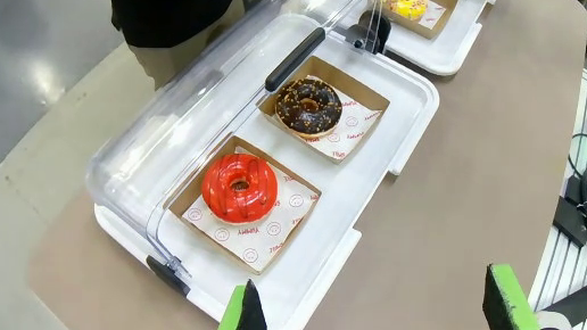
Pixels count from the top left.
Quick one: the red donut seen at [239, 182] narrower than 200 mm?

yes

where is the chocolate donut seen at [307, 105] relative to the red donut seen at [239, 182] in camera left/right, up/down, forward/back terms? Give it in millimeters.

right by 79 mm, up by 104 mm, forward by 71 mm

